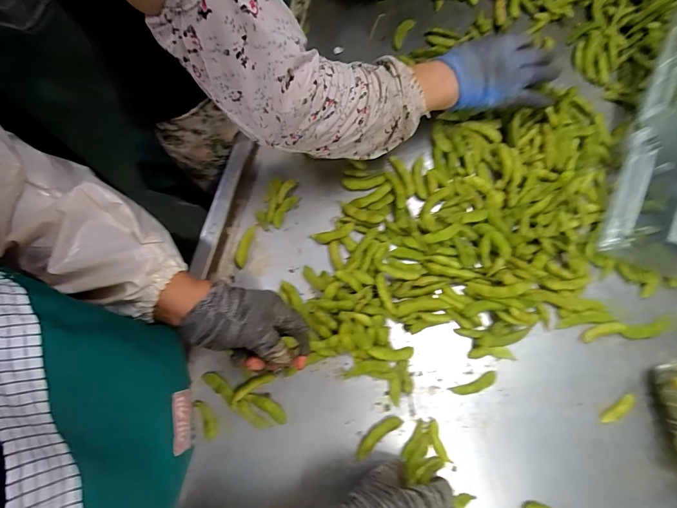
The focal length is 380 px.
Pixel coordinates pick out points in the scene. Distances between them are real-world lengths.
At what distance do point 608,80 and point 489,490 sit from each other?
0.543 m

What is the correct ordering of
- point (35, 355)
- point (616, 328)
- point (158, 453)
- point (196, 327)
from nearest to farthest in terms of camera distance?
1. point (35, 355)
2. point (158, 453)
3. point (196, 327)
4. point (616, 328)

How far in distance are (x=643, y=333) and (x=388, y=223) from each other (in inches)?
12.20

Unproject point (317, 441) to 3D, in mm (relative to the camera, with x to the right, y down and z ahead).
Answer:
(-22, 200, 403)

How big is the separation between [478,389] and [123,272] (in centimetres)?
36.9

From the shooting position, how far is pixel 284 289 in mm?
433

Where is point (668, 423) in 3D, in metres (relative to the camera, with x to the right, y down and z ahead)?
(0.348, 0.179, 0.400)

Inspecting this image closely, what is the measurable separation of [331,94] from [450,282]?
0.812 ft

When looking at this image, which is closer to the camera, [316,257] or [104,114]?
[316,257]

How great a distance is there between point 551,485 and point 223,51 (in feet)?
1.657

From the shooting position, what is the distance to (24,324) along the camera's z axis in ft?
0.650

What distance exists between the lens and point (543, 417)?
410 millimetres

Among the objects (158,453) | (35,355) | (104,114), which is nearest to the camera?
(35,355)

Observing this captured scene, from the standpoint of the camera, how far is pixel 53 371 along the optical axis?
0.205 meters

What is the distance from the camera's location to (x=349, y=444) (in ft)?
1.317

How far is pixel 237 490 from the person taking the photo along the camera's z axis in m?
0.392

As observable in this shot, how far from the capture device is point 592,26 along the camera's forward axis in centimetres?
53.1

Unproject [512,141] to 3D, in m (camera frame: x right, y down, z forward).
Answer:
(0.218, -0.141, 0.473)

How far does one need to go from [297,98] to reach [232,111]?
0.190 feet

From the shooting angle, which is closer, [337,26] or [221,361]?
[221,361]

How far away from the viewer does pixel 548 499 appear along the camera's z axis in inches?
15.20

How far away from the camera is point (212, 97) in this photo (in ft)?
1.032

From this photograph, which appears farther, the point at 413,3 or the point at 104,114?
the point at 104,114
